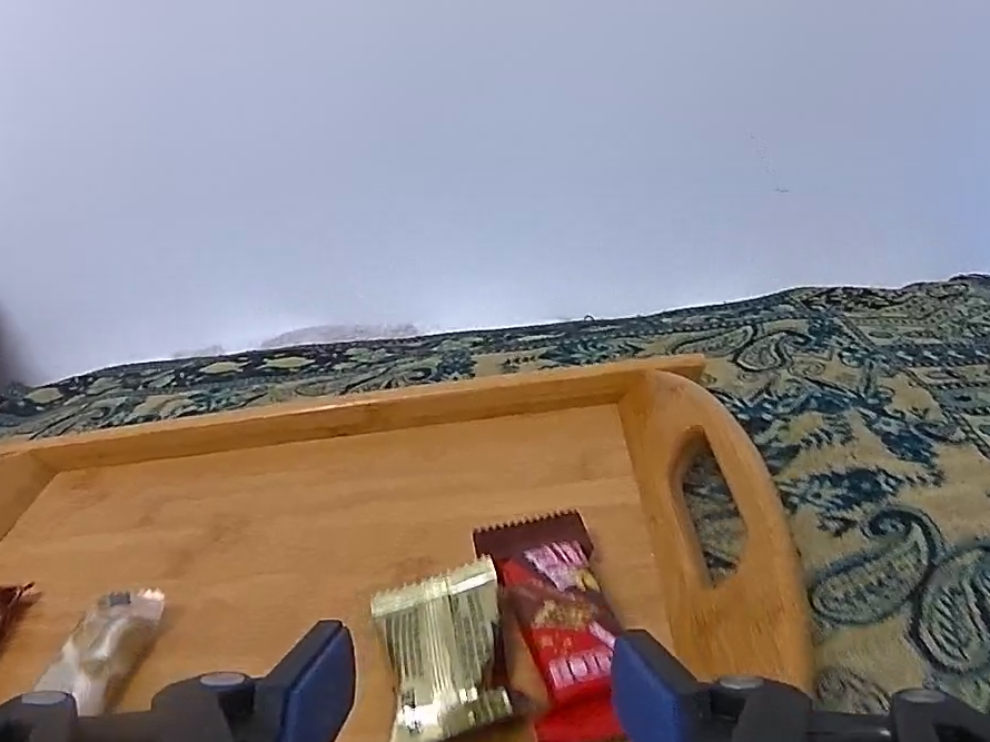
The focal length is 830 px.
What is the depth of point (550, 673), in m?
0.21
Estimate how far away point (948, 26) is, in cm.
49.5
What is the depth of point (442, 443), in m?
0.38
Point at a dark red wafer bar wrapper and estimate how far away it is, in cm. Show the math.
Location: (565, 622)
Edge pixels: (526, 642), (614, 614)
Size in the image = sqrt((614 - 526)^2 + (642 - 614)^2) = 92 px
True size: about 2.6 cm
Depth = focal length * true size / size in the image = 830 * 2.6 / 92 = 23.5 cm
